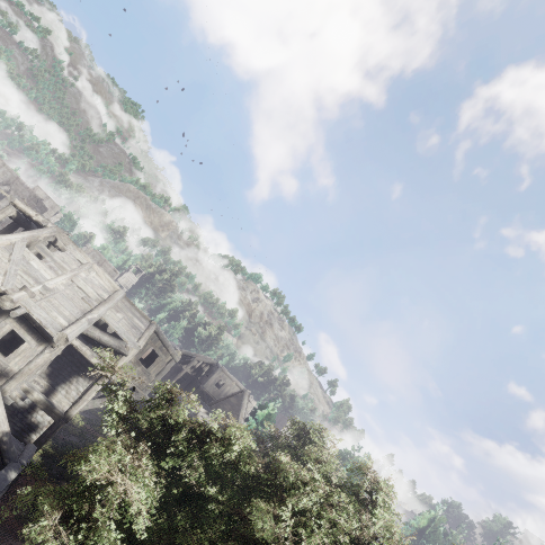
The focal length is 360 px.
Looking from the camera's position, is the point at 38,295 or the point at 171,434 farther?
the point at 38,295

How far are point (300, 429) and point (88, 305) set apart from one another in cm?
1177

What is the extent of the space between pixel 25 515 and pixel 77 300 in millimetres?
8791

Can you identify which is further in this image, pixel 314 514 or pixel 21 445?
pixel 21 445

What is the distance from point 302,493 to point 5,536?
1142 centimetres

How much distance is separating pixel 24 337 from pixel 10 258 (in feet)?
10.6

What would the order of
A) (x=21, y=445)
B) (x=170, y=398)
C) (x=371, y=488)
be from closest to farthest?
(x=170, y=398) < (x=371, y=488) < (x=21, y=445)

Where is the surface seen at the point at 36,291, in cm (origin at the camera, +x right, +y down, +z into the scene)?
(-938, 80, 1378)

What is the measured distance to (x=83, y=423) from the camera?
2425 centimetres

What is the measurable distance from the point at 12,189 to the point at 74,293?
37861 mm

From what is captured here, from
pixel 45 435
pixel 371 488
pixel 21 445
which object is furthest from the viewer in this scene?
pixel 45 435

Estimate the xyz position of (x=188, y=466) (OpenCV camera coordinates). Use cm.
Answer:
(-227, 525, 913)

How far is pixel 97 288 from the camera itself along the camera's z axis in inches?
684

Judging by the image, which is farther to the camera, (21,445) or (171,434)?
(21,445)

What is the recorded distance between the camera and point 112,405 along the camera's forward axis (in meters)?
9.00

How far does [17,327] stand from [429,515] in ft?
149

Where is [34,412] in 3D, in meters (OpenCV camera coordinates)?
(-11.79, 6.98, 16.65)

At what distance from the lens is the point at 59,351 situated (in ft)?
51.2

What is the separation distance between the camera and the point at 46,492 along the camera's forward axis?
23.6 feet

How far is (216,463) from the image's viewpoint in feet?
31.3

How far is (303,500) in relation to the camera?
8.51 meters

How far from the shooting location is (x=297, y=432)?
708 inches

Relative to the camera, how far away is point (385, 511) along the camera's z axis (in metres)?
9.23
